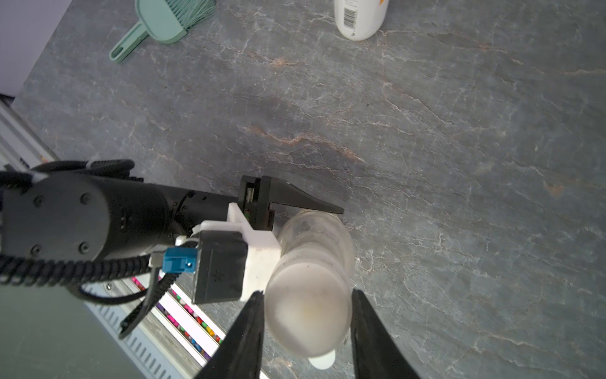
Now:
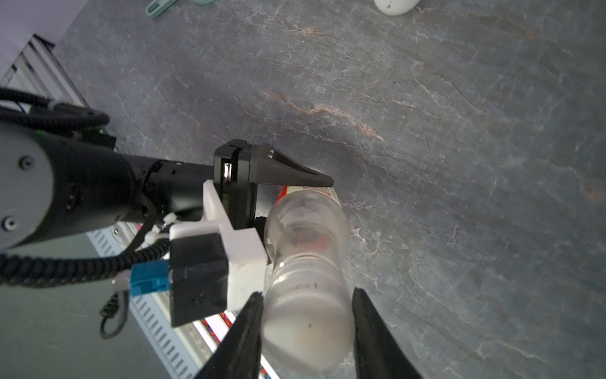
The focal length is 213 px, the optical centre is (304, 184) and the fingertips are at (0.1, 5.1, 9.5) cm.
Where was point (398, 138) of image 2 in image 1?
[378, 158]
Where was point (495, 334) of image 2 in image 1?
[487, 329]
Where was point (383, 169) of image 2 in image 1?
[367, 189]
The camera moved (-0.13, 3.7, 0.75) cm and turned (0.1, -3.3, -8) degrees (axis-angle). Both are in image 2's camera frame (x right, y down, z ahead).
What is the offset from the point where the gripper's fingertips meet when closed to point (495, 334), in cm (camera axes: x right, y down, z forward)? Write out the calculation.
In image 1: (487, 329)
Lens distortion: small
Without the rotation = (487, 329) rotated by (-0.1, 3.3, 8) degrees = (486, 363)
Disparity in y = 363 - 334 = 29 px
Pixels from centre = 363 - 184 = 179 px
Depth = (focal length * move down - pixels from centre * move ahead) / disparity = (213 * 3.7 - 179 * 0.75) / 29 = (788.1 - 134.25) / 29 = 653.85 / 29 = 22.5 cm
Right of the camera ≈ 20.2 cm
Down from the camera ≈ 14.9 cm
From the fingertips = (right, down, depth) - fingertips = (20.2, 14.9, 22.5) - (0.1, 5.1, 9.5) = (20.1, 9.8, 13.0) cm
If I closed now, would that point be between the fingertips? no
